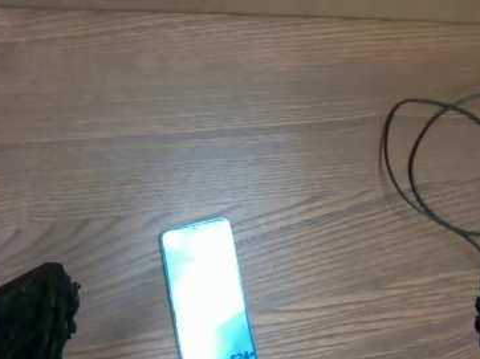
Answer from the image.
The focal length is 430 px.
| EE-frame delta to the phone near (216, 345) | left 66 millimetres; down 317 millimetres; forward 228 millimetres |
